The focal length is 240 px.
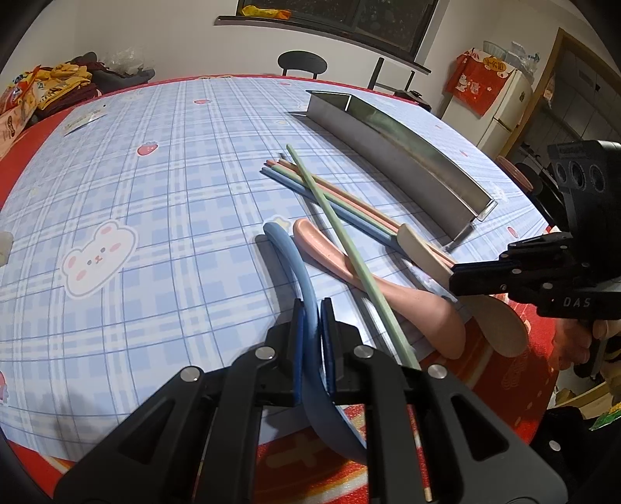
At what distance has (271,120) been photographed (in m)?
0.29

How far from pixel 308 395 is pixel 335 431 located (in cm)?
2.2

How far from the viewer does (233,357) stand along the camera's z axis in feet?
0.35

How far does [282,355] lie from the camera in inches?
3.19

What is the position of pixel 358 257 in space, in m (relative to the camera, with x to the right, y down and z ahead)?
(0.030, 0.005, 0.150)

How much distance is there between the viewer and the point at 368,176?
0.24 metres

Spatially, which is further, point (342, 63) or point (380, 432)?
point (342, 63)

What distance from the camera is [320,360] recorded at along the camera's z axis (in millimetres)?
103

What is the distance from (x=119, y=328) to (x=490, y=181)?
61.0 cm

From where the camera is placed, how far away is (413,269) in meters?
0.17

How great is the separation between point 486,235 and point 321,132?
25.6 cm

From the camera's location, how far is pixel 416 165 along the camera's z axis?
21.4 centimetres

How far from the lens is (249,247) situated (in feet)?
0.50

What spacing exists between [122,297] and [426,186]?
0.880ft

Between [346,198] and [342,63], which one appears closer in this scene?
[346,198]

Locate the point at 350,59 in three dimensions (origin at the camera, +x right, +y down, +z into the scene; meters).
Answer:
(0.249, -1.186, 1.134)

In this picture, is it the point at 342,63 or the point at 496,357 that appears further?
the point at 342,63
